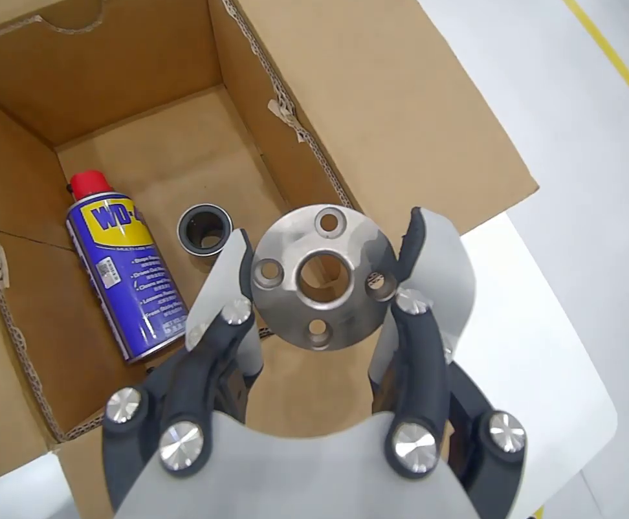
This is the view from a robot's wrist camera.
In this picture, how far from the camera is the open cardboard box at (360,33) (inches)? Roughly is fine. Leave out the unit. 9
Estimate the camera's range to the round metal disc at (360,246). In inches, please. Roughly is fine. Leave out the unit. 4
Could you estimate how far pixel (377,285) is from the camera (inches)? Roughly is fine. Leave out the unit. 5
